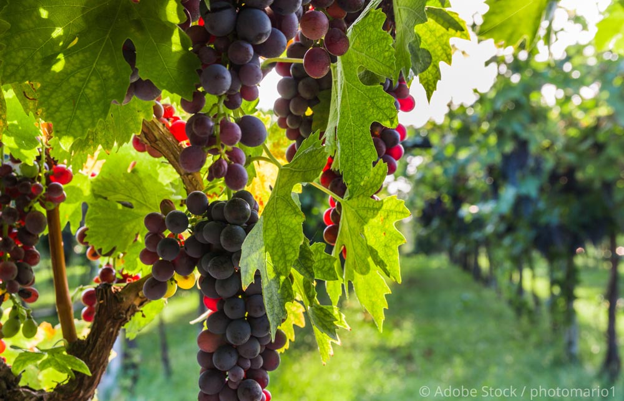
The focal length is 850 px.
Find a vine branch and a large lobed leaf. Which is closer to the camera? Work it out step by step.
Vine branch: pixel (60, 276), depth ≈ 57.9 cm
Large lobed leaf: pixel (360, 98), depth ≈ 44.1 cm
Comparison: 44.1 < 57.9
Closer to the camera: large lobed leaf
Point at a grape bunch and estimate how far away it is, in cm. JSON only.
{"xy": [103, 278], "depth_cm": 59.0}
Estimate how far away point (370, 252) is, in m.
0.488
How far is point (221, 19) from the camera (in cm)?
41.6
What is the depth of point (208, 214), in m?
0.473
